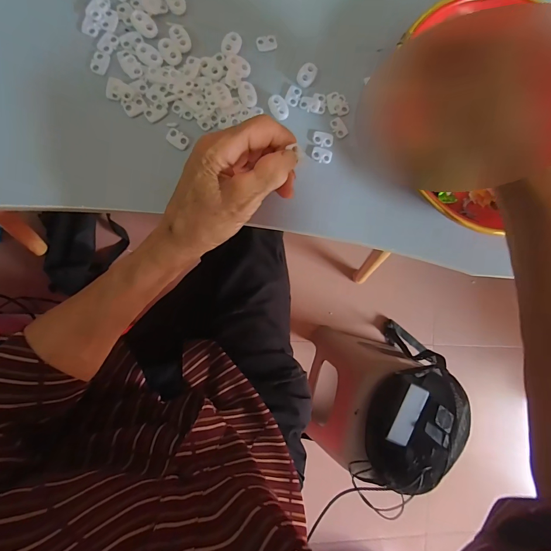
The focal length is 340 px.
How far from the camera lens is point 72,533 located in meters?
0.201

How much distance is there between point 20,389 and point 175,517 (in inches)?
6.63

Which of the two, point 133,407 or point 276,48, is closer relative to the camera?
point 276,48

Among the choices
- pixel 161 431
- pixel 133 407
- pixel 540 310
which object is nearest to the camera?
pixel 540 310

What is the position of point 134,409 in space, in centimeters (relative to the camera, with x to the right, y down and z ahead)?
(-15.1, 14.4, 35.9)

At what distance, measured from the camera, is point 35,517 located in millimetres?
207

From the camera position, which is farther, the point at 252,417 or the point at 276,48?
the point at 252,417

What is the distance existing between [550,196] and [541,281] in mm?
54

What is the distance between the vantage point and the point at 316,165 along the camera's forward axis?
0.304 metres

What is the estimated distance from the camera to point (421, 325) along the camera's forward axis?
112.1 cm

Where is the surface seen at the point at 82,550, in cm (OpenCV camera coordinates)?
(-11.0, 15.6, 19.1)

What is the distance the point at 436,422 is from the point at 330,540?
72.0 centimetres

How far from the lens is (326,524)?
3.680ft

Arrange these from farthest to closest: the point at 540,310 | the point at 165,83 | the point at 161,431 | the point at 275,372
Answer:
the point at 275,372 → the point at 161,431 → the point at 165,83 → the point at 540,310

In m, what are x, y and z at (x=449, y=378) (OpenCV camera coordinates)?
(0.398, 0.235, 0.767)

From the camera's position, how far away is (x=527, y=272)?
22.1 cm

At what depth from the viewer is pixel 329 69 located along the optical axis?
1.010 ft

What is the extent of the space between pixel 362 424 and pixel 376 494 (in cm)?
15.9

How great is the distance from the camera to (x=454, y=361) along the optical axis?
1064 millimetres

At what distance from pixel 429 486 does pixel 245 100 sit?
77.1 cm

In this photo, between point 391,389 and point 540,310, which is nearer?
point 540,310

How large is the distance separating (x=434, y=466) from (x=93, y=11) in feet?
2.847

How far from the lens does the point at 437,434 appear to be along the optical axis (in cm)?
67.8
